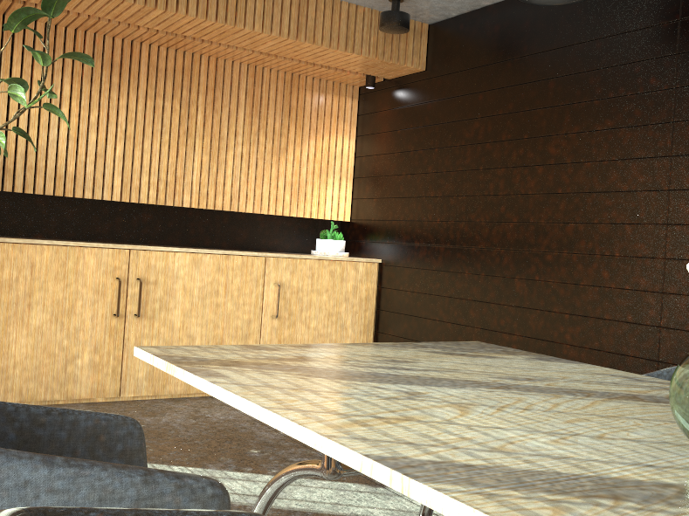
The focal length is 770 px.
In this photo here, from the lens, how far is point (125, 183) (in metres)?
6.88

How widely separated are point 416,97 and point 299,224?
5.99ft

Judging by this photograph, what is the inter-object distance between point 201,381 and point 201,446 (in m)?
2.83

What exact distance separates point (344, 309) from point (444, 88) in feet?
7.44

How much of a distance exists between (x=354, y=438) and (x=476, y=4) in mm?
5419

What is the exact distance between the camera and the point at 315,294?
7.26 metres

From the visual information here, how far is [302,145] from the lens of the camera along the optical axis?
7.80 metres

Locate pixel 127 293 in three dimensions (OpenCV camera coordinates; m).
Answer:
(-1.75, 0.29, 6.34)

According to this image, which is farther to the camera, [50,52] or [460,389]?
[50,52]

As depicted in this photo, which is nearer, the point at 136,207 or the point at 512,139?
the point at 512,139

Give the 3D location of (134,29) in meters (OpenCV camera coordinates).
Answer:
(-1.75, -1.90, 6.45)

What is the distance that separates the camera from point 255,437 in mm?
5464

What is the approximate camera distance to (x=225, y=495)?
5.90 feet

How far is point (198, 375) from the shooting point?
254 centimetres

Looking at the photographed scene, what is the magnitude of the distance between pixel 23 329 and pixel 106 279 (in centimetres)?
71

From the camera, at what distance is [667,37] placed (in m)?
4.97

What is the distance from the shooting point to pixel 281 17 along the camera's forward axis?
6.37 m

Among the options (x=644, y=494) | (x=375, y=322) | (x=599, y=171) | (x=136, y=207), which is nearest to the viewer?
(x=644, y=494)

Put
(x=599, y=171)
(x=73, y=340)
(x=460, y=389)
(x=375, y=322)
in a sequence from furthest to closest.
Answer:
(x=375, y=322) → (x=73, y=340) → (x=599, y=171) → (x=460, y=389)

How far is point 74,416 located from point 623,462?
148cm

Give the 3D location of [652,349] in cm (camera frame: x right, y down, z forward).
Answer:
(199, 59, 497)

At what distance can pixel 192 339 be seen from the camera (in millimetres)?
6649

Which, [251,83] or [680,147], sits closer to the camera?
[680,147]
